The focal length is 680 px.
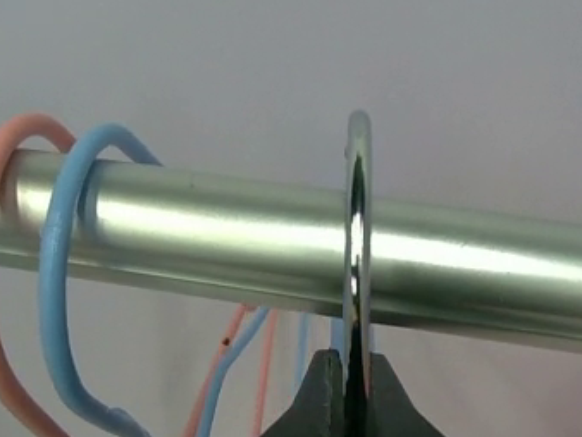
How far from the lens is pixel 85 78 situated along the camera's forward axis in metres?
0.34

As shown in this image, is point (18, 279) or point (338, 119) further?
point (18, 279)

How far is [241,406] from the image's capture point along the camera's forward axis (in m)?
0.45

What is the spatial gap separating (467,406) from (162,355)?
0.20 meters

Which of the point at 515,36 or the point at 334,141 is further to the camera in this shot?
the point at 334,141

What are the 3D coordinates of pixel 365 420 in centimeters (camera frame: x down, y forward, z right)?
(3.0, 9.9, 1.1)

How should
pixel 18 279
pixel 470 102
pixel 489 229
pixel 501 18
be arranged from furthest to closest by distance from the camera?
pixel 18 279
pixel 470 102
pixel 501 18
pixel 489 229

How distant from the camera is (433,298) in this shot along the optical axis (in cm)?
9.5

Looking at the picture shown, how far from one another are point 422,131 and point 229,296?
230 millimetres

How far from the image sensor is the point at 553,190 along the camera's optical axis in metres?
0.32

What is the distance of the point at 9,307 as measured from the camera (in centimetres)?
43.5

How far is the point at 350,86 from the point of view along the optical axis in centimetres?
31.2

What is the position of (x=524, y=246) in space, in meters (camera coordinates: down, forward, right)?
(0.004, 0.093, 0.033)

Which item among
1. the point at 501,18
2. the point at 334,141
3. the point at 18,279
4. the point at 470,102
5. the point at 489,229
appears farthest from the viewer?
the point at 18,279

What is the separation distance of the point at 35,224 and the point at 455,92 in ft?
0.77

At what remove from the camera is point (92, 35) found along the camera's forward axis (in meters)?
0.32

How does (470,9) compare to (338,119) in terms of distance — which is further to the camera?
(338,119)

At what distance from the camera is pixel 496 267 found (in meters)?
0.09

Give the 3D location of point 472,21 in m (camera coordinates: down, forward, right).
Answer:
(-0.083, 0.285, 0.077)

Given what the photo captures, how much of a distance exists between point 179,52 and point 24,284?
0.19m

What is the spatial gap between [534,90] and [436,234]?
226mm

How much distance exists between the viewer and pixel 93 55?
32.8 cm

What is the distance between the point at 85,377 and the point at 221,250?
395 mm
